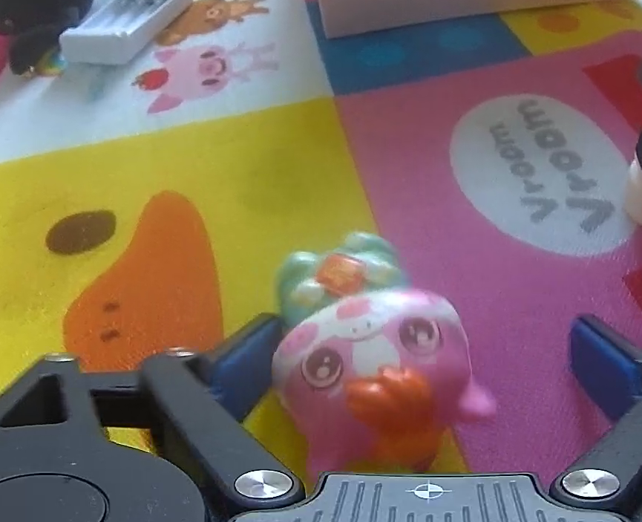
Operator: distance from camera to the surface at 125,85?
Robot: Somewhere near 10.2 in.
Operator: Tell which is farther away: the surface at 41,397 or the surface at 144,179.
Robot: The surface at 144,179 is the more distant one.
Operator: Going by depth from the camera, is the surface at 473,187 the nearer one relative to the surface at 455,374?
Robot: no
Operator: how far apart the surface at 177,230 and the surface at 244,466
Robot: Around 5.4 in, point to point.
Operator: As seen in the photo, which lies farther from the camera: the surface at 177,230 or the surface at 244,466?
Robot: The surface at 177,230 sits farther back.
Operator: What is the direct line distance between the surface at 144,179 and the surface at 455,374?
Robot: Straight line: 6.0 in.
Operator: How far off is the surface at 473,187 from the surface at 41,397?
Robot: Just about 6.2 in.
